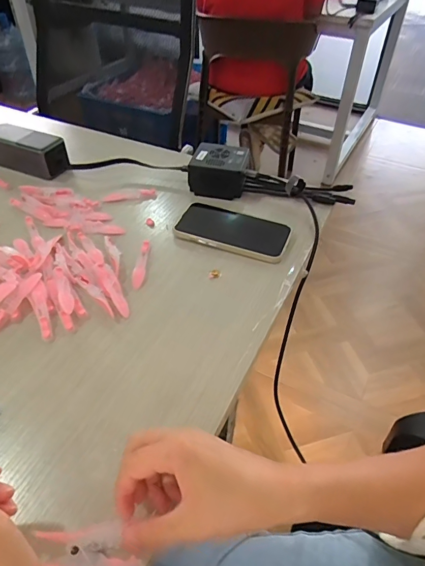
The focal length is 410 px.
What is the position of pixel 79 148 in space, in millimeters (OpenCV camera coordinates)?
(-243, -246, 748)

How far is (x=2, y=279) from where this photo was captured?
455 millimetres

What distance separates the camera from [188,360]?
0.40 meters

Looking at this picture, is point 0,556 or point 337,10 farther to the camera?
point 337,10

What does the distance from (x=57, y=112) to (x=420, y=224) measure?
6.625ft

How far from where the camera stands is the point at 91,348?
16.23 inches

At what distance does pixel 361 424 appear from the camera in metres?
1.13

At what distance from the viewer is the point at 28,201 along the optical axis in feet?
1.87

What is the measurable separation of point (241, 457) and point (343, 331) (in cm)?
113.8

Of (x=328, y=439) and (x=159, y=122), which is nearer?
(x=328, y=439)

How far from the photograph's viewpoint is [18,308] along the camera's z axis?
43.4cm

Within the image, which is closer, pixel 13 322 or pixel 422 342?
pixel 13 322

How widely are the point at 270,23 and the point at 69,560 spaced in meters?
1.43

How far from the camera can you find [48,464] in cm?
33.1

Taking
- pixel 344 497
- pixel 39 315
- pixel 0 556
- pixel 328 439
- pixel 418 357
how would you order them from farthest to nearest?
pixel 418 357
pixel 328 439
pixel 39 315
pixel 344 497
pixel 0 556

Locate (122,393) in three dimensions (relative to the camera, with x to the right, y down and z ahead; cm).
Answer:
(-8.3, 10.2, 37.8)

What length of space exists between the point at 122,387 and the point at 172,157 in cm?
44.4

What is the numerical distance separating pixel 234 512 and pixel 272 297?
0.25 metres

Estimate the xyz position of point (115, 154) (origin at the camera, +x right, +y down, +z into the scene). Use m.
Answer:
(-0.173, -0.228, 0.727)

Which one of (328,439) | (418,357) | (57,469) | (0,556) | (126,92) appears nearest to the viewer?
(0,556)

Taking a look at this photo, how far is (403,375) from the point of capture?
124.5 centimetres

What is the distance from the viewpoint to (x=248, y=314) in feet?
1.45

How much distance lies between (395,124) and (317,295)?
5.285 feet
